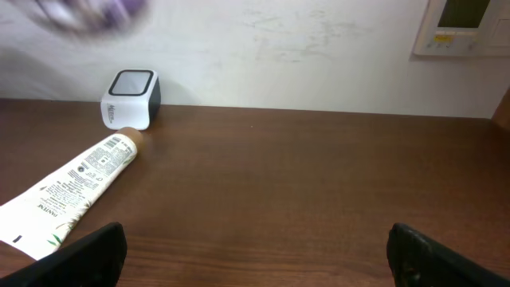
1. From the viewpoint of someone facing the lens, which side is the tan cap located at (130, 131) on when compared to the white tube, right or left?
left
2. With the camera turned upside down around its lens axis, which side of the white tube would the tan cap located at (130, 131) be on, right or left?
left
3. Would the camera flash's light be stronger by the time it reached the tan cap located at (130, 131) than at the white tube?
no
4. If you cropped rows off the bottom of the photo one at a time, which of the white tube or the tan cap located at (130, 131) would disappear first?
the white tube
